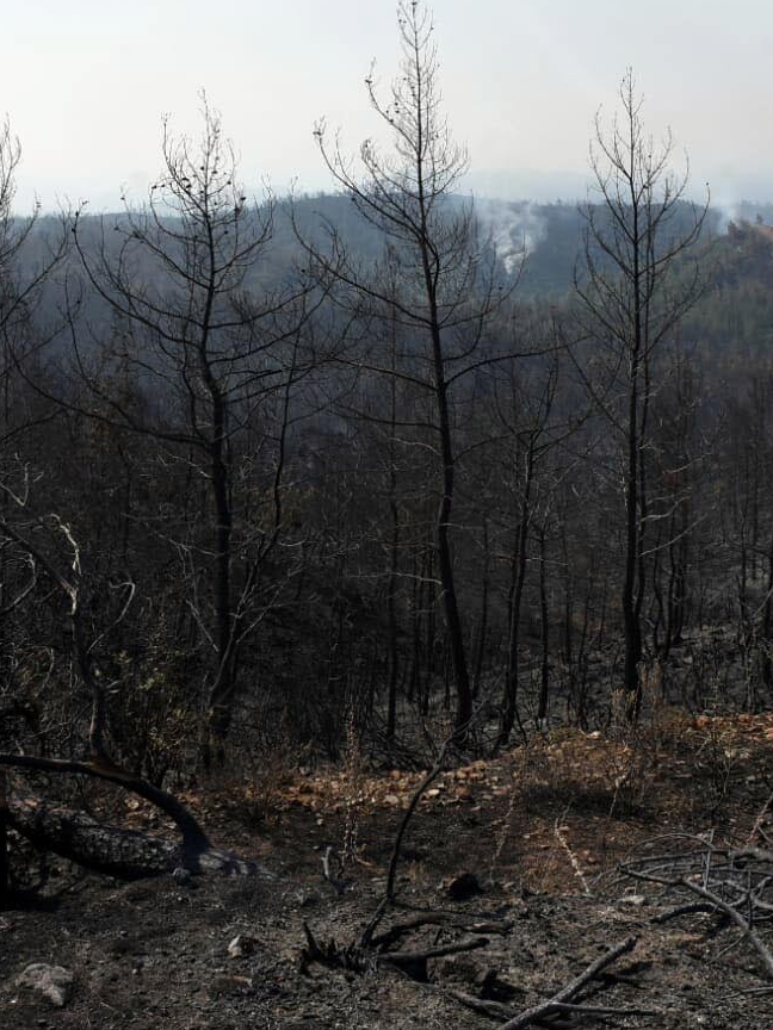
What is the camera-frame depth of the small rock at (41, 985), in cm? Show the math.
Opposite edges: (18, 973), (72, 999)
Physical size across the line of sight ≈ 15.9 cm
Size in pixels = √((72 - 18)² + (999 - 973)²) = 60 px
Focal length ≈ 1060 px
Depth = focal length × physical size / size in pixels = 1060 × 15.9 / 60 = 280.9 cm
